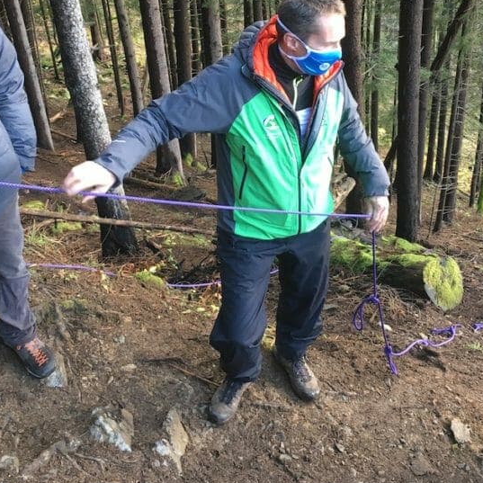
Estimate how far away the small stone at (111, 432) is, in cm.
328.7
